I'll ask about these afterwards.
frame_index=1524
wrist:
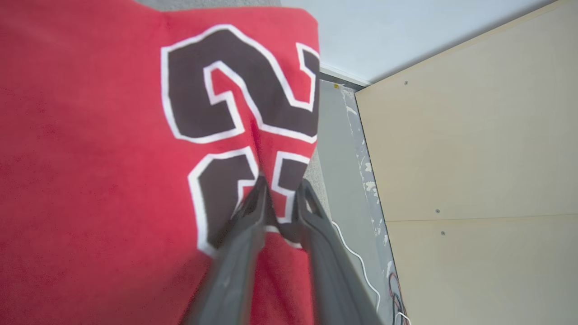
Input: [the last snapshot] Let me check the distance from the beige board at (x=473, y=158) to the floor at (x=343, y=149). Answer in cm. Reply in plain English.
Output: Close to 46.1 cm.
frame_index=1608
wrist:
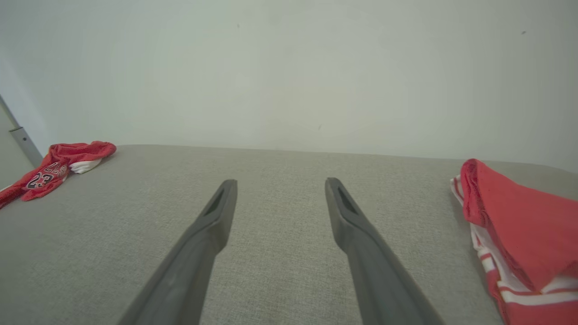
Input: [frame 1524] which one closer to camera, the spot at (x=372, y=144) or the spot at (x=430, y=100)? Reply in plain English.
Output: The spot at (x=430, y=100), I think.
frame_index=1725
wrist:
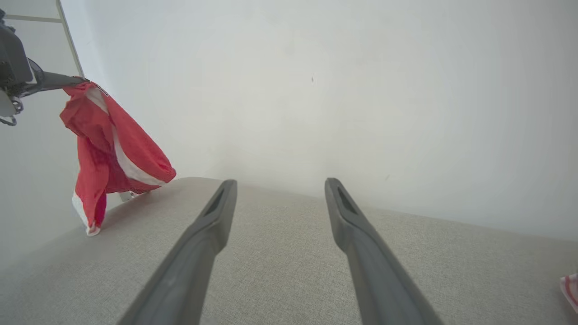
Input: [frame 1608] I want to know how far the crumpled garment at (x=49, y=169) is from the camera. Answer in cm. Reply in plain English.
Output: Close to 39.7 cm.
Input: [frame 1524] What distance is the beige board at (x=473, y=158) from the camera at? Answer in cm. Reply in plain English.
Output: Estimated at 76.3 cm.
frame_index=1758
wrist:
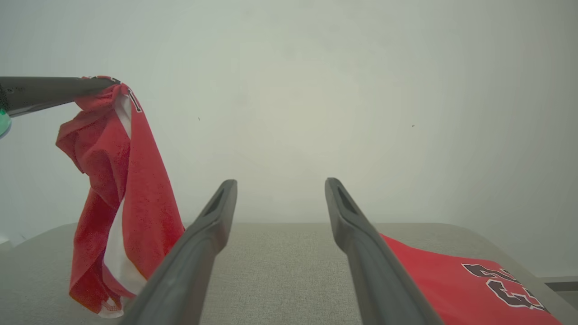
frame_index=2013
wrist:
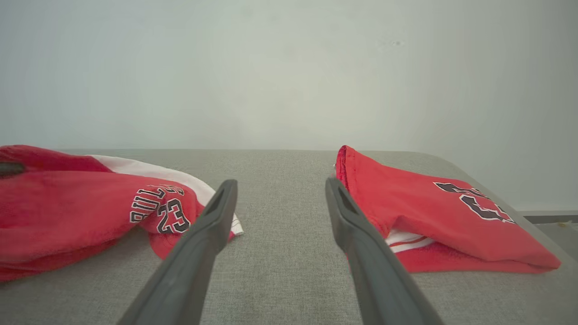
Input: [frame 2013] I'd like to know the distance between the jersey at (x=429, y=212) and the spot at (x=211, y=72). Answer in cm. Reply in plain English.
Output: About 52.7 cm.
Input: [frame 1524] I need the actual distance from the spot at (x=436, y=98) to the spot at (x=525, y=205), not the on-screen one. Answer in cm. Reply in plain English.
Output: It comes to 46.4 cm.
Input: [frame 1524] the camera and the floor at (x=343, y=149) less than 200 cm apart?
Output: yep
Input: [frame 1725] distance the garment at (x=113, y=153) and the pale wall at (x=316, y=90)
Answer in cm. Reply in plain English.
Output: About 46.3 cm.
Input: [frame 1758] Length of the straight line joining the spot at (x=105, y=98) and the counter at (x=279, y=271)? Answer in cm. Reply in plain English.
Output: Somewhere around 31.2 cm.
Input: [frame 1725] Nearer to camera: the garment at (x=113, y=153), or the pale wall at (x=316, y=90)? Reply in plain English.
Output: The garment is closer to the camera.
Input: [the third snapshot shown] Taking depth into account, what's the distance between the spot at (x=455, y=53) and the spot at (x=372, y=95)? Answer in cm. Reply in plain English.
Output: About 16.3 cm, straight-line.
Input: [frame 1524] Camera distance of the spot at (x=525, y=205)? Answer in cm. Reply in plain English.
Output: Roughly 67.1 cm from the viewpoint.
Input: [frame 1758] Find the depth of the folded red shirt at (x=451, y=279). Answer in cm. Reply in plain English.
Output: I'd say 28.1 cm.
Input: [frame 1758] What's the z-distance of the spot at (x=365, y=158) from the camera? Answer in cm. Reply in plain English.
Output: 60.0 cm, roughly.
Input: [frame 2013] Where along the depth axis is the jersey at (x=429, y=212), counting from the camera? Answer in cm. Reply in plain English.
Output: Around 22.3 cm.
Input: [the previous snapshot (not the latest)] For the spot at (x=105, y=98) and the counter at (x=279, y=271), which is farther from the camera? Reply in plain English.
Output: It's the counter at (x=279, y=271).
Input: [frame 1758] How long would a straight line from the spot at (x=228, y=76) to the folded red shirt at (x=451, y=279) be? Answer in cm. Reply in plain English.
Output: I get 62.2 cm.
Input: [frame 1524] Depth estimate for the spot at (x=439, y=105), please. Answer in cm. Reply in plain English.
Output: About 81.6 cm from the camera.
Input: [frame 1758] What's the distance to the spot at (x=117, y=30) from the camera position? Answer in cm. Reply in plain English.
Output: 56.8 cm.
